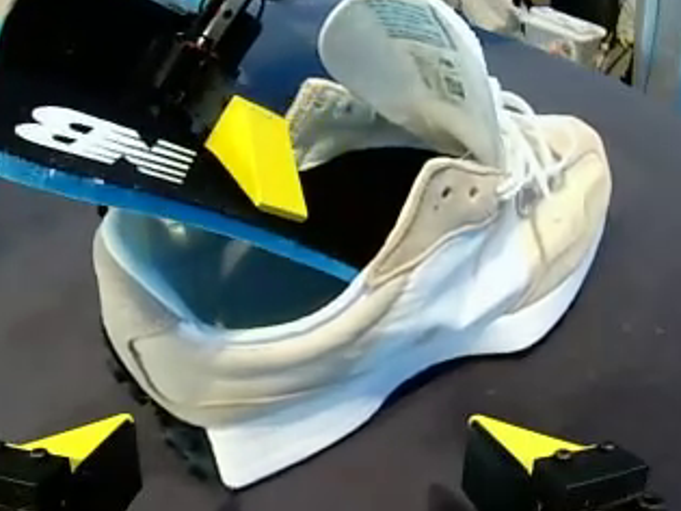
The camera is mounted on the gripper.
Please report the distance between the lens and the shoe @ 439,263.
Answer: 0.160m
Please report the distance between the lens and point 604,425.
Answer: 0.180m
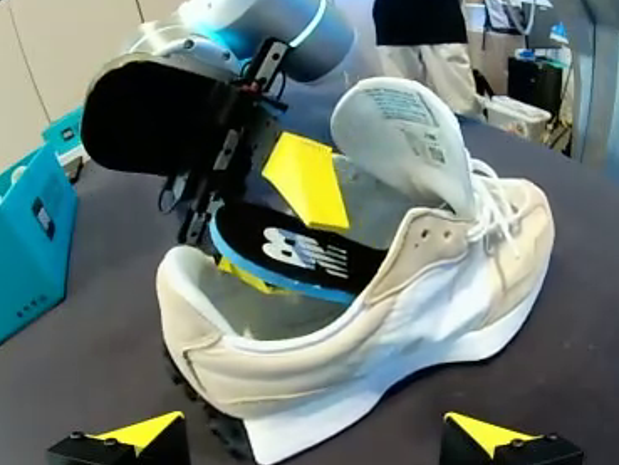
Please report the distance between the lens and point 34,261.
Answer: 0.307m
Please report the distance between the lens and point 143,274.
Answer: 0.344m
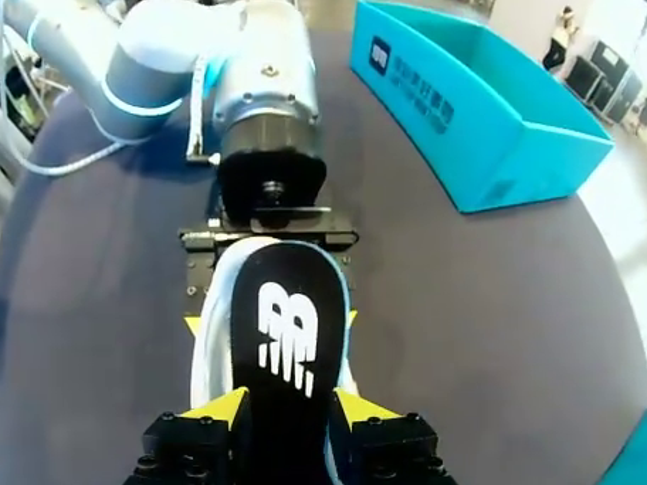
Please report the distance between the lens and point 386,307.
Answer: 0.259m
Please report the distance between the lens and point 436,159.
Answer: 0.345m
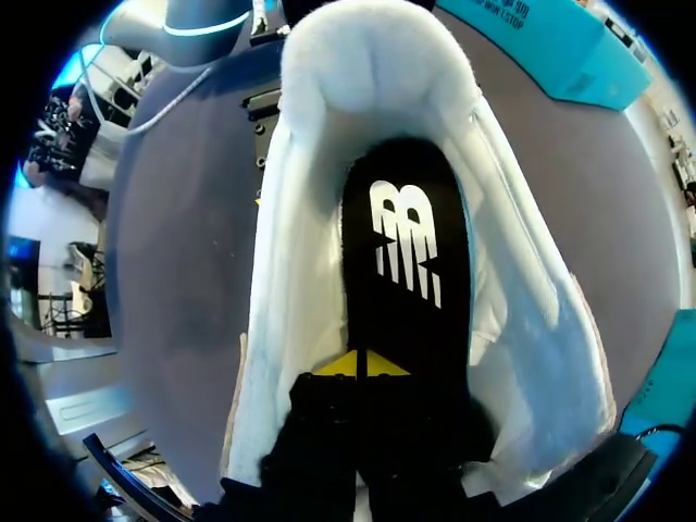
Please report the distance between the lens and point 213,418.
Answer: 0.139m
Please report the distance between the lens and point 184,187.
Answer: 0.163m
